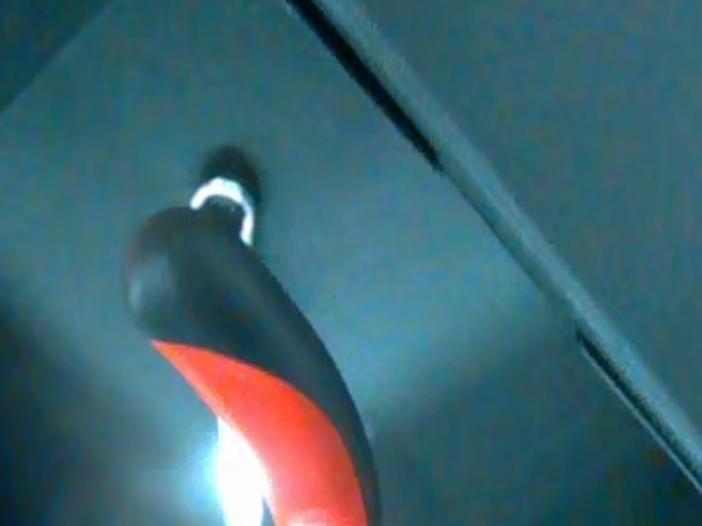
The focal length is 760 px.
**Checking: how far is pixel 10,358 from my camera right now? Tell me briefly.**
22.8cm, roughly.

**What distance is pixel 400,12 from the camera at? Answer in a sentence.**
That's 12.5cm.

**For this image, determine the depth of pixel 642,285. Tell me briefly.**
13.7cm or so.

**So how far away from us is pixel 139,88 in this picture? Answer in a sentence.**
The depth is 20.5cm.

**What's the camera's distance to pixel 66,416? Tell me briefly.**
Around 23.3cm.

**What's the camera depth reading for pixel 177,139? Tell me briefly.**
Close to 20.8cm.

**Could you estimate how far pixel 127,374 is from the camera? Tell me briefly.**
22.9cm or so.

